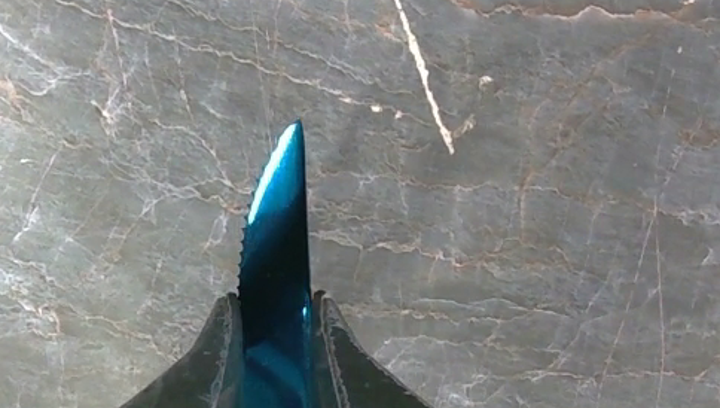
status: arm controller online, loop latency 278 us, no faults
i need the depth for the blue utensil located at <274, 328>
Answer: 0.132 metres
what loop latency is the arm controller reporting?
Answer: The arm controller reports a loop latency of 278 us.
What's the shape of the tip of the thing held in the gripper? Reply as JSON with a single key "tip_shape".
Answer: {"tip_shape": "pointed"}
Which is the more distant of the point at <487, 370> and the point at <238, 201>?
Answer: the point at <487, 370>
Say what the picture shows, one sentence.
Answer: A gripper is holding a shiny blue serrated knife above a grey stone-like surface with pale veins.
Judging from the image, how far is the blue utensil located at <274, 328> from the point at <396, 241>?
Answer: 0.079 metres
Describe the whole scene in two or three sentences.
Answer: The view looks onto a grey, stone-like surface crossed by white and brownish veins. Two dark gripper fingers come in from the bottom edge and hold a metallic blue blade with a serrated edge. Nothing else is resting on the surface in view.
